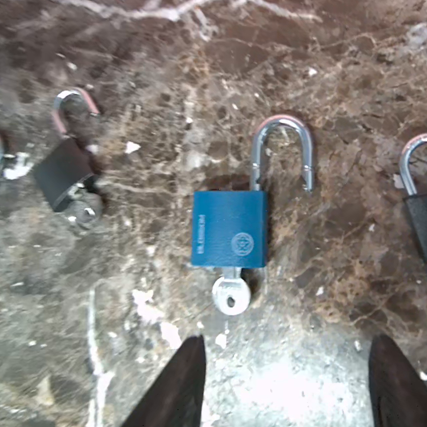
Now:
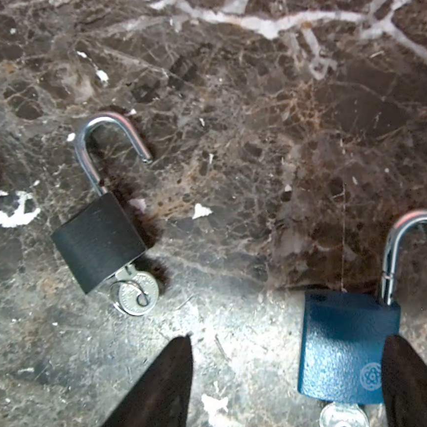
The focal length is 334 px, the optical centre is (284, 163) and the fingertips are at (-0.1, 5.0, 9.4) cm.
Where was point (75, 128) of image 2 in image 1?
[54, 102]
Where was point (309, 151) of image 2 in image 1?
[202, 91]
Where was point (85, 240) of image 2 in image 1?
[52, 172]
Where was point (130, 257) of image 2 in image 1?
[78, 178]
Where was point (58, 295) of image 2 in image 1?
[40, 223]
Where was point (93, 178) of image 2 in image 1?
[61, 131]
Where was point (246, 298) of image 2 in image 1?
[163, 207]
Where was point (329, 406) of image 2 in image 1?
[219, 280]
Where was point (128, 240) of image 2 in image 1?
[77, 166]
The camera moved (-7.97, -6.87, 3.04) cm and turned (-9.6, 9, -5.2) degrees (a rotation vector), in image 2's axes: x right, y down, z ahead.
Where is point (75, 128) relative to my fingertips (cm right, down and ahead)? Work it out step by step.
Match in image 1: (54, 102)
Lens distortion: small
Without the rotation = (54, 102) rotated by (9.6, -9, 5.2) degrees = (-40, 0)
Parallax in y = 0 - 128 = -128 px
Pixels from centre = 0 - 163 = -163 px
Depth = (focal length * move down - pixels from centre * move ahead) / parallax = (334 * (-6.87) - (-163) * 3.04) / (-128) = (-2294.58 - (-495.52)) / (-128) = -1799.06 / (-128) = 14.1 cm
Right of the camera = (x - centre x) * depth / focal length = (75 - 284) * 14.1 / 334 = -8.8 cm
Down from the camera = (y - centre y) * depth / focal length = (128 - 163) * 14.1 / 334 = -1.5 cm
From the fingertips = (right, down, depth) - fingertips = (-8.8, -1.5, 14.1) - (-0.1, 5.0, 9.4) = (-8.7, -6.5, 4.7) cm
If I closed now, would that point be between the fingertips? no
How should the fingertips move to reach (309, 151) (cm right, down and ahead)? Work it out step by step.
Match in image 1: (202, 91)
Lens distortion: small
Without the rotation = (202, 91) rotated by (9.6, -9, 5.2) degrees = (148, 13)
Parallax in x = 148 - 309 = -161 px
Pixels from centre = 148 - 284 = -136 px
Depth = (focal length * move right - pixels from centre * move ahead) / parallax = (334 * (-7.97) - (-136) * 3.04) / (-161) = (-2661.98 - (-413.44)) / (-161) = -2248.54 / (-161) = 14.0 cm
Right of the camera = (x - centre x) * depth / focal length = (309 - 284) * 14.0 / 334 = 1.0 cm
Down from the camera = (y - centre y) * depth / focal length = (151 - 163) * 14.0 / 334 = -0.5 cm
From the fingertips = (right, down, depth) - fingertips = (1.0, -0.5, 14.0) - (-0.1, 5.0, 9.4) = (1.1, -5.5, 4.6) cm
If I closed now, would that point be between the fingertips? no
